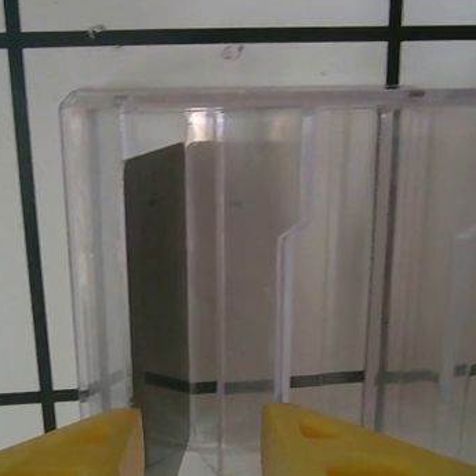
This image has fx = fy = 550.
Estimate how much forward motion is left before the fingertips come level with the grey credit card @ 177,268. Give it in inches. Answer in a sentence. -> Along the tool axis, the grey credit card @ 177,268 sits beyond the tool tip by 2.2 inches.
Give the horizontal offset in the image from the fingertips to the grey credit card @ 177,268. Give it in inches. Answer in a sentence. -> The lateral offset of the grey credit card @ 177,268 from the gripper fingertips is 0.2 inches to the left.
